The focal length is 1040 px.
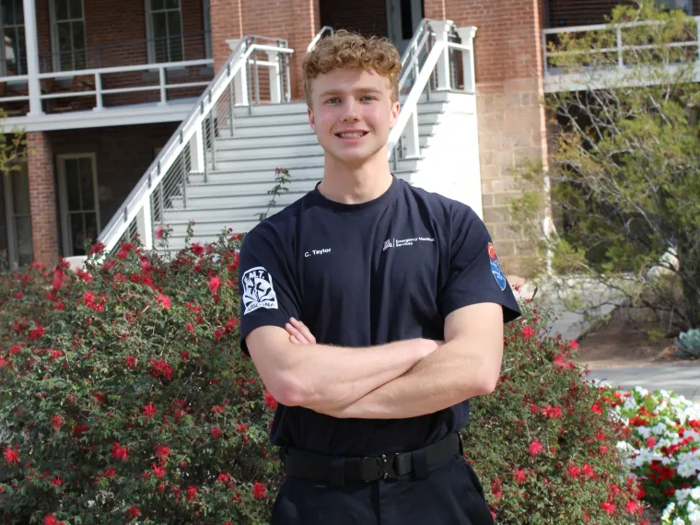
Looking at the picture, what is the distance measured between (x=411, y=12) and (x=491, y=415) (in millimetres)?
17327

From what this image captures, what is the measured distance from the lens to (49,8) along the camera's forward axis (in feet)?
71.8

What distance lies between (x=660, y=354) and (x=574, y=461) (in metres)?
7.29

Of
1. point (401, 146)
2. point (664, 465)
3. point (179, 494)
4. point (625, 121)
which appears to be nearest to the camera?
point (179, 494)

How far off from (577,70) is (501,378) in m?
9.55

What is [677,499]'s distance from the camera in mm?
5668

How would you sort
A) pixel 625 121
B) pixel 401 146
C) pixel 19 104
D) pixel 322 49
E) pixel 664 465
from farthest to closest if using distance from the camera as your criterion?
pixel 19 104 > pixel 401 146 > pixel 625 121 > pixel 664 465 > pixel 322 49

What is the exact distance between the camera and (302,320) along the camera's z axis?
2.96 m

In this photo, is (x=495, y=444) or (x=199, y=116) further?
(x=199, y=116)

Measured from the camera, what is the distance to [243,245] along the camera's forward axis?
3.02 meters

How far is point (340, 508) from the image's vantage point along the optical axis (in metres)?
2.80

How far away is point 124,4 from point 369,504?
20.2 m

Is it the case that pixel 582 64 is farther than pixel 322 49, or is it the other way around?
pixel 582 64

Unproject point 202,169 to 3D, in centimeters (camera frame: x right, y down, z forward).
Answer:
(-209, -132, 1470)

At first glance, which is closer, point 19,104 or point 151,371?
point 151,371

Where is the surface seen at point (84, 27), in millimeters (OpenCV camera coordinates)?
(-5560, -4924, 21766)

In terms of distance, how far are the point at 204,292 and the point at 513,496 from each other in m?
1.70

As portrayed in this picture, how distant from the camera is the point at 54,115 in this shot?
61.0ft

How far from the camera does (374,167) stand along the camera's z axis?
2.97m

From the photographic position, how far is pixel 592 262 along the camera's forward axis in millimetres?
12555

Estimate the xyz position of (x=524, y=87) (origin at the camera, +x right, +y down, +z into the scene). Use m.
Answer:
(2.83, -2.83, 16.89)

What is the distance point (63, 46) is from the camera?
72.2ft

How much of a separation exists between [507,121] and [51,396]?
13.3 meters
